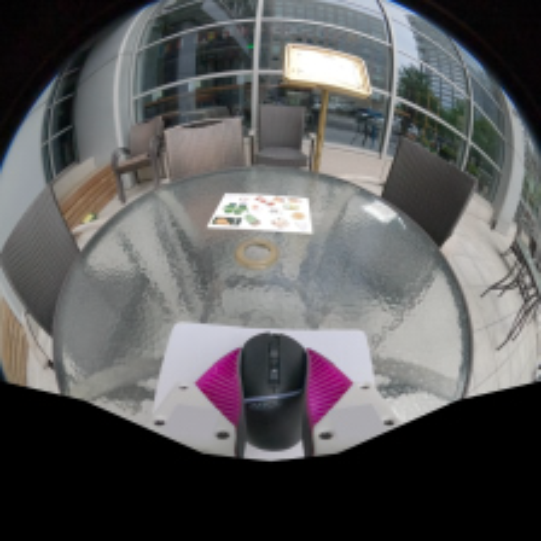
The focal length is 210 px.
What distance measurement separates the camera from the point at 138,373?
0.704 ft

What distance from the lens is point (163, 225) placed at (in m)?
0.433

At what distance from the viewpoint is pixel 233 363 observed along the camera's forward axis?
122mm

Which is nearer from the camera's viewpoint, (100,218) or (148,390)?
(148,390)

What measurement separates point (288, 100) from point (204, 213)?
2732mm

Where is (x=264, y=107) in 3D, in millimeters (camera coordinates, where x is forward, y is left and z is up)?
(1805, 71, 1779)

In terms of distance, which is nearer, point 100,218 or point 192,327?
point 192,327

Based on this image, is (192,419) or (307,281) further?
(307,281)

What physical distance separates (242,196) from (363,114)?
287.8 centimetres

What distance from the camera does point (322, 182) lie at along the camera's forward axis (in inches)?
23.81

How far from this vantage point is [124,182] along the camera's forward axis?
234.3 cm

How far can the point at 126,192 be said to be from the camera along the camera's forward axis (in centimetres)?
233.9

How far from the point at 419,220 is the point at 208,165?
125.8cm

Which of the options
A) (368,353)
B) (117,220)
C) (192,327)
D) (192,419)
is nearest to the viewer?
(192,419)

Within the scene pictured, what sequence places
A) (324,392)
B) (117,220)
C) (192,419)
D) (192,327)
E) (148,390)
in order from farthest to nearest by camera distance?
1. (117,220)
2. (192,327)
3. (148,390)
4. (324,392)
5. (192,419)

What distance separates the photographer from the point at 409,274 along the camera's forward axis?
1.149 ft

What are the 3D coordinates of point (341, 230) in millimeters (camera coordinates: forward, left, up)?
(431, -152, 84)

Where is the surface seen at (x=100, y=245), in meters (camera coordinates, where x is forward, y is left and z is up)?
(0.392, 0.425, 0.061)

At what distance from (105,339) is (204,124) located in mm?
1348

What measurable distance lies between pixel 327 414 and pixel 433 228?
45.54 inches

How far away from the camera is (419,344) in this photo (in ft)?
0.819

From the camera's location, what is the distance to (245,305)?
0.980 feet

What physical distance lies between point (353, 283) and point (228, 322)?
0.208m
